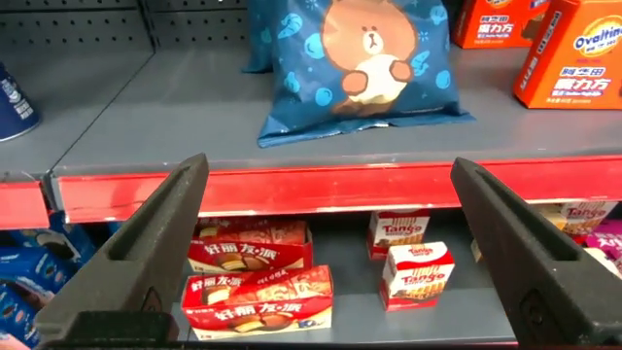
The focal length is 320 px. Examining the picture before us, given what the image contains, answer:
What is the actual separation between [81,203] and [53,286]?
1.378ft

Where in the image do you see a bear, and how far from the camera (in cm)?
(360, 67), 28.8 cm

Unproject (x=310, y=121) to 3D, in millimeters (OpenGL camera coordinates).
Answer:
(0, 48, -297)

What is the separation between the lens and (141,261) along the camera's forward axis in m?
0.076

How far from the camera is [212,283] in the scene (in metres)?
0.517

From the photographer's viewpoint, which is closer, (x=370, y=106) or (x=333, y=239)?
(x=370, y=106)

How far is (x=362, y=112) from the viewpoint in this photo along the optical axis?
1.007 ft

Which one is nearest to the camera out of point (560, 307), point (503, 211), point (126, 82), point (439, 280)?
point (560, 307)

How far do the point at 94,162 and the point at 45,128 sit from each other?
10.2cm

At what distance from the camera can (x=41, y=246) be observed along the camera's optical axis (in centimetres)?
58.7

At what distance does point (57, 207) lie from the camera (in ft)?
0.903

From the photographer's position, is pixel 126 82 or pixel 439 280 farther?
pixel 439 280

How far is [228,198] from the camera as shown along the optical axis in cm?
28.2

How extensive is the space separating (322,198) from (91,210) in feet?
0.660

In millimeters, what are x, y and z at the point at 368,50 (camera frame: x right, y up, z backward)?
(52, 110, -288)

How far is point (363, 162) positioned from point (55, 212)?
0.905 ft

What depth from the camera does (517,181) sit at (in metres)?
0.279

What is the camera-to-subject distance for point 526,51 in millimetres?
451
